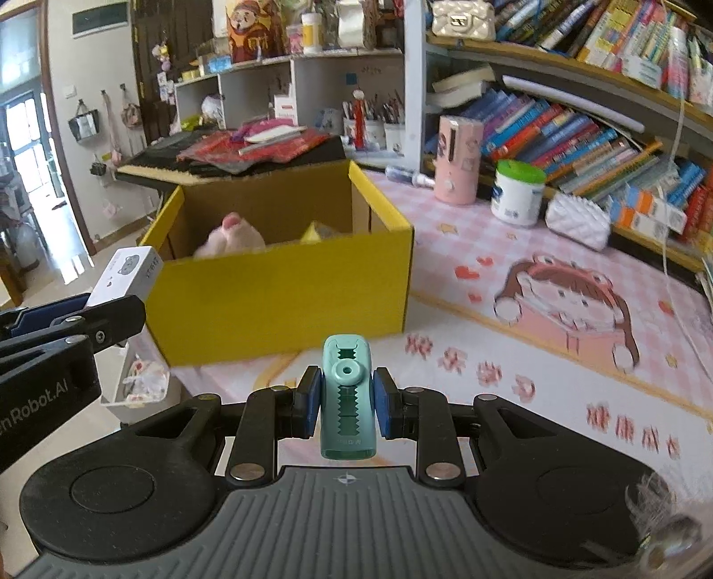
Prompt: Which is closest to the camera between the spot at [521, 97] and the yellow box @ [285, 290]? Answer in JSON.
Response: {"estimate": "yellow box @ [285, 290]"}

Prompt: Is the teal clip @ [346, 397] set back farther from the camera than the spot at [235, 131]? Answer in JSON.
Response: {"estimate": false}

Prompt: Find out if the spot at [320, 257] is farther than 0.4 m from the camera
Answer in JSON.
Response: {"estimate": false}

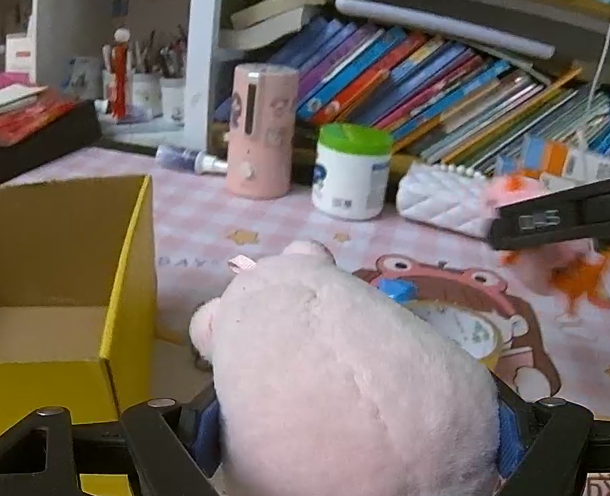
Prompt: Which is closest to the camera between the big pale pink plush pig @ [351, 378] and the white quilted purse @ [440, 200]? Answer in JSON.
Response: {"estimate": "big pale pink plush pig"}

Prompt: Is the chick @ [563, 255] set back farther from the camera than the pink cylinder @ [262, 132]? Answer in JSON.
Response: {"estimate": false}

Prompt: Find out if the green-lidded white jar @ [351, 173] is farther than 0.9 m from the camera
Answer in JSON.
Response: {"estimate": false}

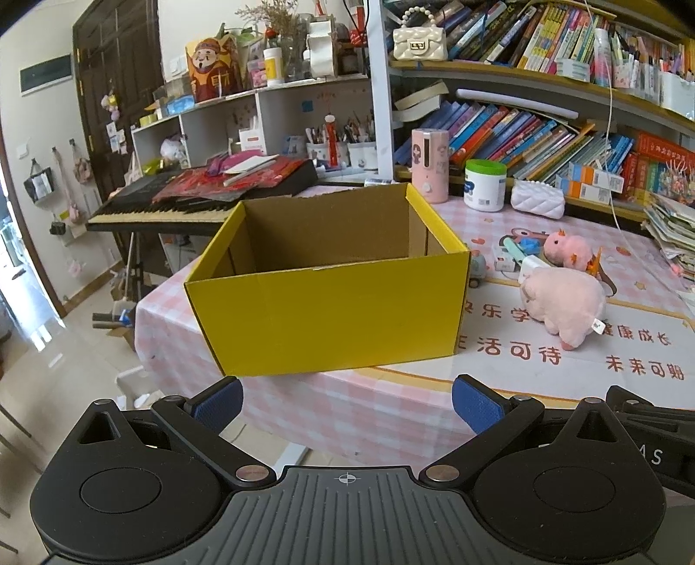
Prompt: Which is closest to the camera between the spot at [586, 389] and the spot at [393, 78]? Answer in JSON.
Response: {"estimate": "spot at [586, 389]"}

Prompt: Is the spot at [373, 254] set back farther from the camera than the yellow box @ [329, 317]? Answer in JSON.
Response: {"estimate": true}

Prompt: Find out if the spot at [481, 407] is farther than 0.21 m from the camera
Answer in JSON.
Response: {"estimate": false}

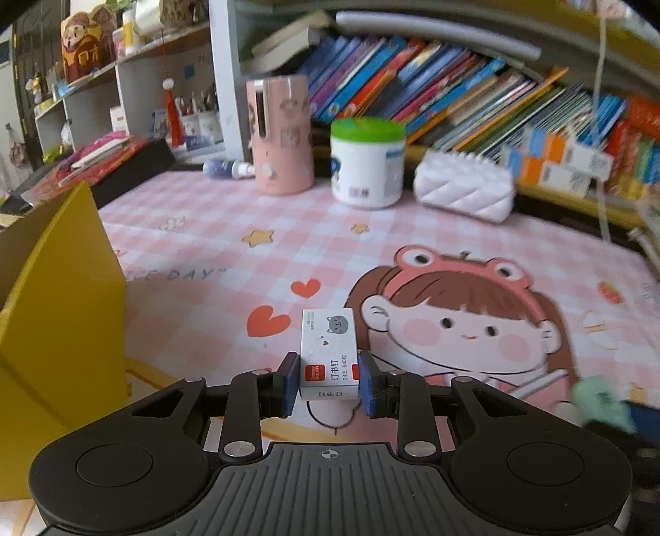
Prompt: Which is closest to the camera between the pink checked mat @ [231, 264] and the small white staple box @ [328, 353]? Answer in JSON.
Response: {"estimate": "small white staple box"}

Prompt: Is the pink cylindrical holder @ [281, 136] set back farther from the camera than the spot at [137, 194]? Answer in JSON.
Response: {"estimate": false}

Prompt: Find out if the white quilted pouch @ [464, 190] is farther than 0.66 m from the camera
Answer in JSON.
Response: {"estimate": false}

